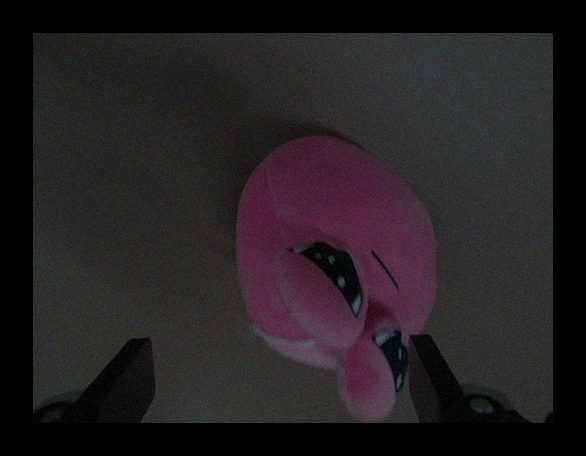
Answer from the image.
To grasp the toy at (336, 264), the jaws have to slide right.
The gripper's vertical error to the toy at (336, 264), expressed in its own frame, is 0.5 cm up.
